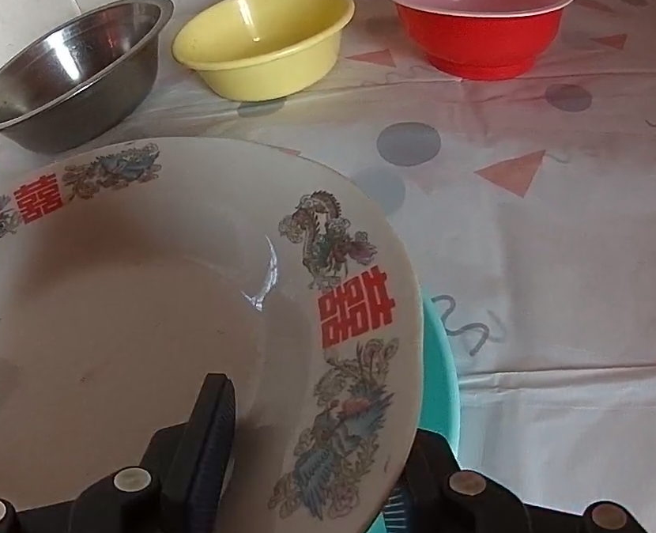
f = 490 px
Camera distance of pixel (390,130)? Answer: ~24.2 centimetres
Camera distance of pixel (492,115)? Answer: ~23.7 centimetres
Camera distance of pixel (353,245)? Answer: ~13.4 centimetres
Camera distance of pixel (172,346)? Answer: ~14.9 centimetres
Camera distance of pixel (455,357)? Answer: ~16.4 centimetres
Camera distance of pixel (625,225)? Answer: ~18.3 centimetres
